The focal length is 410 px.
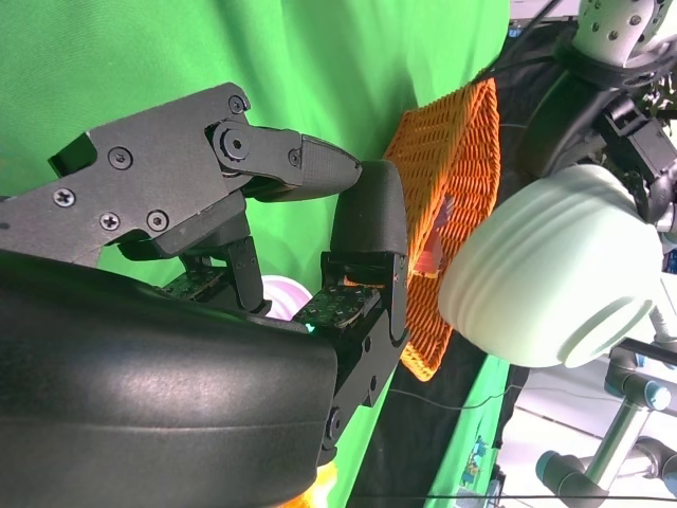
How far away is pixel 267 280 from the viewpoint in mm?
270

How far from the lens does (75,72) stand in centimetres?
15.9

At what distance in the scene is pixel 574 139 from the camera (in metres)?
0.306

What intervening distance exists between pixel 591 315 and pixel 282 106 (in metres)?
0.283

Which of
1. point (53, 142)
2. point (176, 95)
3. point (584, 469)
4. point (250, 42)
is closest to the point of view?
point (53, 142)

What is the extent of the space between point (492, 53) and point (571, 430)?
5.012ft

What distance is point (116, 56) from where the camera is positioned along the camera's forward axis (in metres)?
0.171

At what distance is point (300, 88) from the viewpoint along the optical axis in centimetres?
28.4

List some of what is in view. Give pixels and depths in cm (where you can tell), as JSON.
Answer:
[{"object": "basket", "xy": [451, 213]}, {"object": "bowl", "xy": [550, 282], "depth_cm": 30.9}]

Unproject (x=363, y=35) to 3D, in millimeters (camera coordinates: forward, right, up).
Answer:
(339, 16, 181)

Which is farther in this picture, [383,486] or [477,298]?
[383,486]

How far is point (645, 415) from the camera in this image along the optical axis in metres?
1.189

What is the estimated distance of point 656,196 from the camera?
306mm

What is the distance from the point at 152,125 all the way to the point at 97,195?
21 millimetres

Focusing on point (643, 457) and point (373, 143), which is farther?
point (643, 457)

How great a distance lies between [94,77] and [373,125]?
26.0 centimetres

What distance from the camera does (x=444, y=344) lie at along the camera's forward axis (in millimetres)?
451

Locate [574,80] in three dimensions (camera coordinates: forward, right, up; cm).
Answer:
(29.2, 16.6, 12.4)
